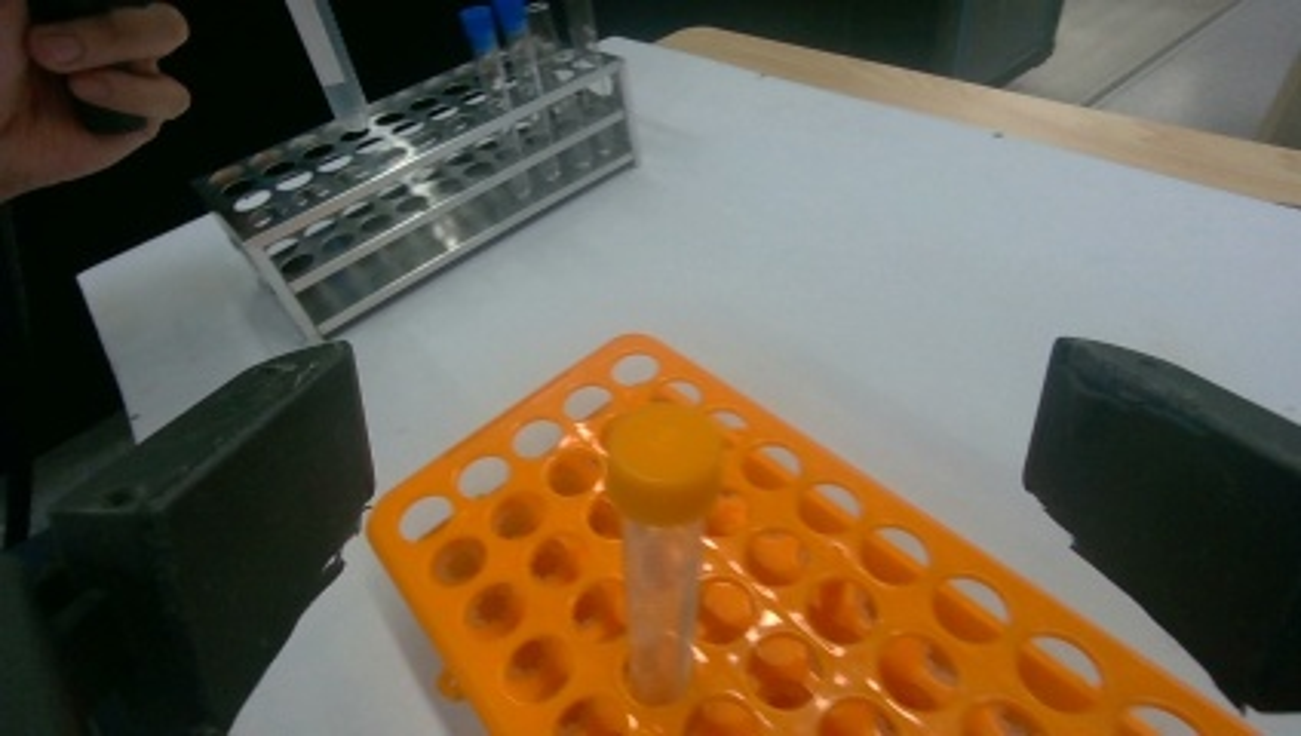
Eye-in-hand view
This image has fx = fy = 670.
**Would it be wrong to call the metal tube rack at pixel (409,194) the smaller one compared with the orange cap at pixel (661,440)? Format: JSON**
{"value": "yes"}

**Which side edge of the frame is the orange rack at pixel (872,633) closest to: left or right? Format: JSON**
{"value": "right"}

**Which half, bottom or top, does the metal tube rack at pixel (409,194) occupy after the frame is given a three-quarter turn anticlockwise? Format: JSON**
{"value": "top"}

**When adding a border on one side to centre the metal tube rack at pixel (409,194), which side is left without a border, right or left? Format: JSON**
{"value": "right"}

